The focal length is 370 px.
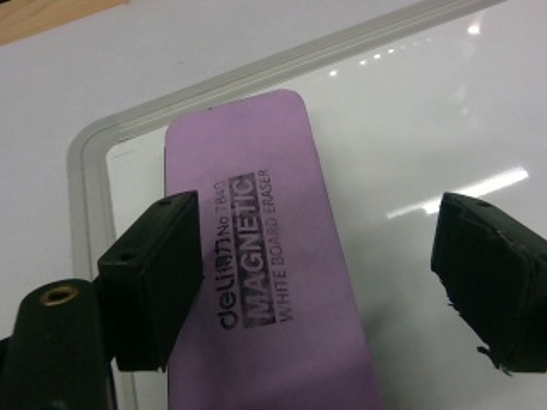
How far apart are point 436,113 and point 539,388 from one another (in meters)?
0.101

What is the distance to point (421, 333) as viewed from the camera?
11.3cm

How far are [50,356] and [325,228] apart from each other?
0.063m

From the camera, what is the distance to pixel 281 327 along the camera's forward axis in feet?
0.277

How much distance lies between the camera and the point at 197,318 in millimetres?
88

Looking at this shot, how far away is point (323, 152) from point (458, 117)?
0.056 meters

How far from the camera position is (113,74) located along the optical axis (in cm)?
21.0

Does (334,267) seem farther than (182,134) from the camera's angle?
No

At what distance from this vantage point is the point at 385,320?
117 mm

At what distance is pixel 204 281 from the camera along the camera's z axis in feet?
0.304

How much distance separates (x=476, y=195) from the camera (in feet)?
0.427

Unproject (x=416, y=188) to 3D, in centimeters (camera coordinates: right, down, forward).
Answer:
(5.3, -0.6, 13.5)

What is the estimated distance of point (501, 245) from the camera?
7.1 cm

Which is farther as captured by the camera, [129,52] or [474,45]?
[129,52]

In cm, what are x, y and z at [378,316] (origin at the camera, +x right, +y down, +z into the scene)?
(3.4, 3.6, 11.8)

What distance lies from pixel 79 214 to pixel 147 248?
0.112 meters

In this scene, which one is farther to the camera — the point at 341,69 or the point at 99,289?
the point at 341,69

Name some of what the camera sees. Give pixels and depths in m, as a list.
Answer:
- purple magnetic whiteboard eraser [262,255]: 0.093 m
